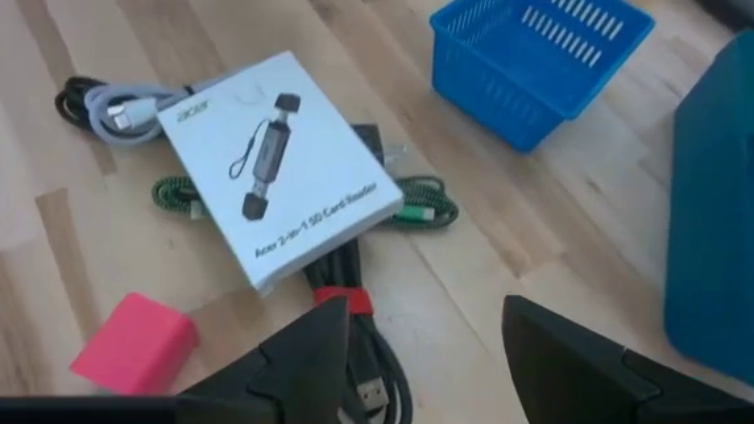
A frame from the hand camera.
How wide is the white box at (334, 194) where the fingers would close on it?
8.3cm
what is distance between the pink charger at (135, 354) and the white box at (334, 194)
11.2cm
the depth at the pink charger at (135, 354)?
17.8cm
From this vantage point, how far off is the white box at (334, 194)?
21.3cm
